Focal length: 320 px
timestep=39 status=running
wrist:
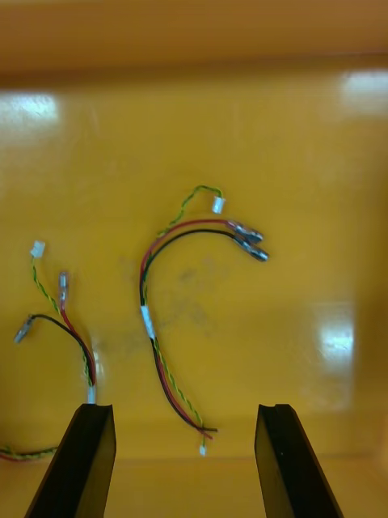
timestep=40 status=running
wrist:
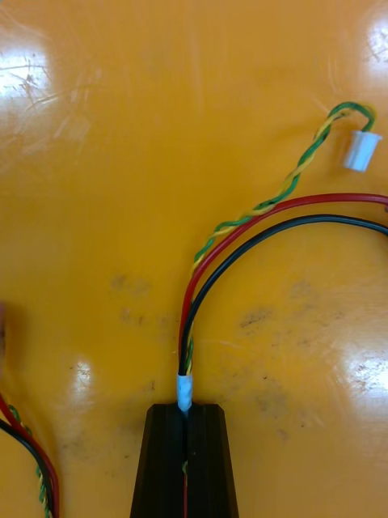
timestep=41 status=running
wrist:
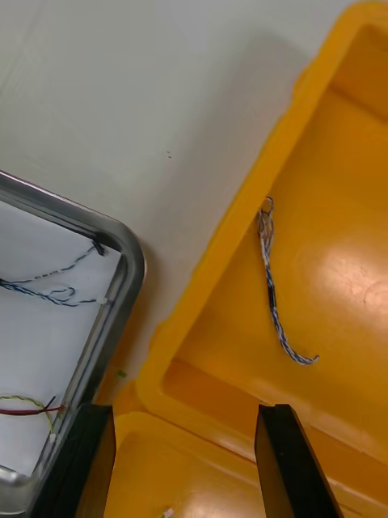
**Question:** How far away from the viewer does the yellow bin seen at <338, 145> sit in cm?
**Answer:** 27.3

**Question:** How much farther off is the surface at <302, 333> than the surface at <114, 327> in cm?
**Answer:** 4.3

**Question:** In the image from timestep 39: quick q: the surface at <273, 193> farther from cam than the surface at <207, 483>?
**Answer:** Nope.

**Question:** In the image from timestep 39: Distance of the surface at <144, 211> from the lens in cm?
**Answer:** 17.6

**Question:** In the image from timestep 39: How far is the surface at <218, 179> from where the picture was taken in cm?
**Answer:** 17.0

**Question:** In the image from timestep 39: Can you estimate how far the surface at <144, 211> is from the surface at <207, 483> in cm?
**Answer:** 20.4

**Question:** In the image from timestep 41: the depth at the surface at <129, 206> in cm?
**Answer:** 26.4

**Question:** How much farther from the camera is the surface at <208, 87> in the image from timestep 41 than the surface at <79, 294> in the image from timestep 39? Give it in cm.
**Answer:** 6.7

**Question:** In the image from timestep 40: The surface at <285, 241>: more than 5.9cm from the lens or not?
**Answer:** Yep.

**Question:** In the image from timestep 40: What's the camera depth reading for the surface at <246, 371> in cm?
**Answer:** 9.2

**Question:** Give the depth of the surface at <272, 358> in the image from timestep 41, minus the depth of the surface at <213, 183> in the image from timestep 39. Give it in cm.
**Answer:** 11.3

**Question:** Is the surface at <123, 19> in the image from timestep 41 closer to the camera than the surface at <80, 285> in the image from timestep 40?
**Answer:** Nope.

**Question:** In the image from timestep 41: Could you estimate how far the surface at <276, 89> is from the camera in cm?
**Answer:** 26.6

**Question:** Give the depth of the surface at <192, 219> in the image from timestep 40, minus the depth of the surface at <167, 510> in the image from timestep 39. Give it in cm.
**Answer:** -13.8

